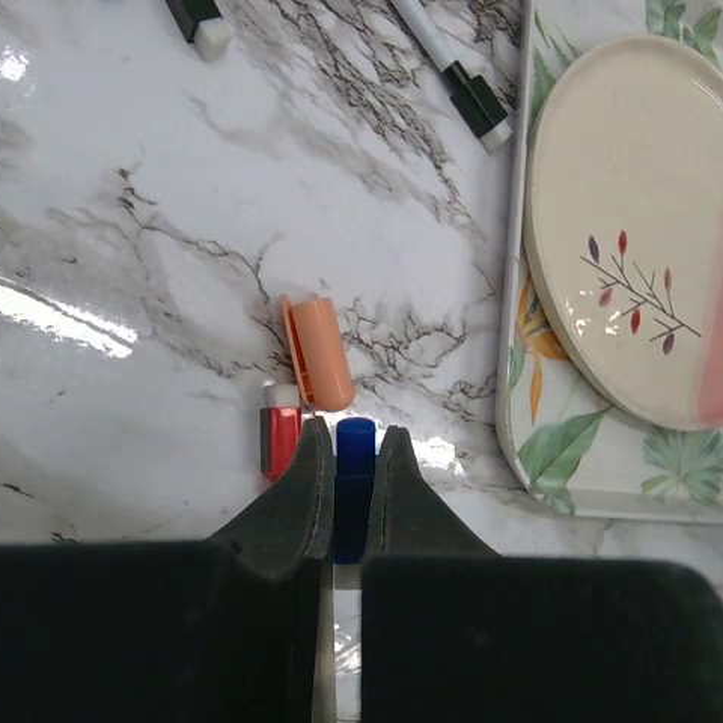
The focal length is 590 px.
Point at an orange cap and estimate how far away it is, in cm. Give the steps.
Position in the image: (321, 369)
Edges: (305, 302), (332, 410)
Apparent size = √((332 − 305)² + (410 − 302)²) = 111 px
Actual size ≈ 3.9 cm
Depth = focal length × actual size / apparent size = 590 × 3.9 / 111 = 20.7 cm
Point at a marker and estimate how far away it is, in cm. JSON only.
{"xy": [472, 97], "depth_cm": 26.0}
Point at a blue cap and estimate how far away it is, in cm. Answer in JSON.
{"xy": [354, 433], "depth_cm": 13.1}
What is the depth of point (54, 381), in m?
0.182
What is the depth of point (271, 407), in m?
0.204
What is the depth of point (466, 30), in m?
0.276
